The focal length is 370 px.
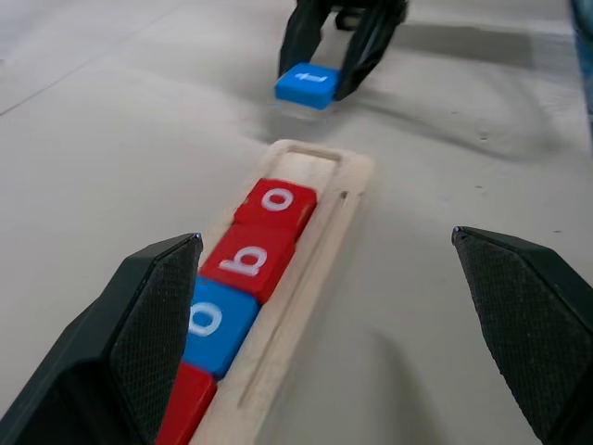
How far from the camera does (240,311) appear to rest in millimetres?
132

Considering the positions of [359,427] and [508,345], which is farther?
[359,427]

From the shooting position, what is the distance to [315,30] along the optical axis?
0.757 feet

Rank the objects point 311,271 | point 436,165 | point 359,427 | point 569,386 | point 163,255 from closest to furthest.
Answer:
1. point 569,386
2. point 163,255
3. point 359,427
4. point 311,271
5. point 436,165

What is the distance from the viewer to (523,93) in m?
0.24

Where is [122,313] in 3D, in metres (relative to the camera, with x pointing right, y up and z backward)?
(-0.030, -0.016, -0.063)

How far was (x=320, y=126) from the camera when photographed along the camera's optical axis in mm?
227

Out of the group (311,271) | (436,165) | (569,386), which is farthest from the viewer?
(436,165)

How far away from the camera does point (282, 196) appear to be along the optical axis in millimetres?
172

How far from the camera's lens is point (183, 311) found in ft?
0.29

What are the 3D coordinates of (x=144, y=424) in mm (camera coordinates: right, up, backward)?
(-28, -37, -66)

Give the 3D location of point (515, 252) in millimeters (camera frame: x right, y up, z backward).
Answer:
(45, -6, -75)

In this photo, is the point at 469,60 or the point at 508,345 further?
the point at 469,60

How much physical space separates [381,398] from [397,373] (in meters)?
0.01

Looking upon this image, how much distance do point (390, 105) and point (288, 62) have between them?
0.235 feet

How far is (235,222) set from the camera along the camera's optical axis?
6.54 inches

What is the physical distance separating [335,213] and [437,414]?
90 mm

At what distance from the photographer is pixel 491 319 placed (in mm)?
84

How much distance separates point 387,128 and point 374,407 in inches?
6.29

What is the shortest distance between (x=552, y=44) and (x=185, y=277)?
33.8 cm

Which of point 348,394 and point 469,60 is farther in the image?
point 469,60

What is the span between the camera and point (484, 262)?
8.6 centimetres

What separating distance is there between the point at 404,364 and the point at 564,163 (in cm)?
14.7
